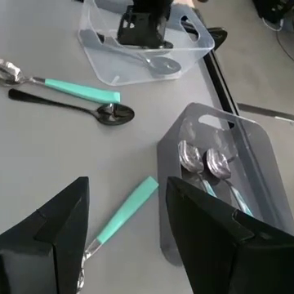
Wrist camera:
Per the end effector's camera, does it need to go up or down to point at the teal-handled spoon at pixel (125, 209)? Move the hand down.
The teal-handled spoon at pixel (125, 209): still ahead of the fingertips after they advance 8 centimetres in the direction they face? yes
